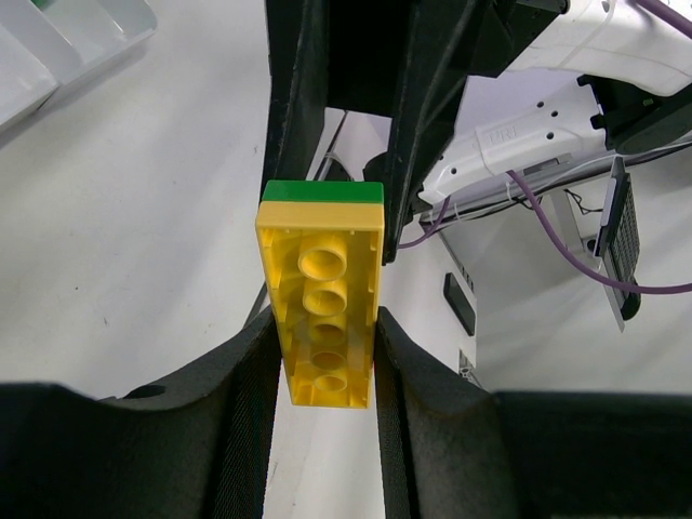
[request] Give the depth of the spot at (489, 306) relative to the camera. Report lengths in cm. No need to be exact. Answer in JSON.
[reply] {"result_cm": 124}
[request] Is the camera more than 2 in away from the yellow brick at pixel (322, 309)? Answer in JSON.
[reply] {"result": true}
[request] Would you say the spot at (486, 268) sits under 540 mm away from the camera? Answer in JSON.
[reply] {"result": false}
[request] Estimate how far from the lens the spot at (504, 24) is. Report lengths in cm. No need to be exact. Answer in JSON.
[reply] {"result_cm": 23}
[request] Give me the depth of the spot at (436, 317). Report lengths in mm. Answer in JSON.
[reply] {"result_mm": 850}
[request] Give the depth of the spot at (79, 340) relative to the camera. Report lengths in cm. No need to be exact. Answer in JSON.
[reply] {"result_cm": 29}
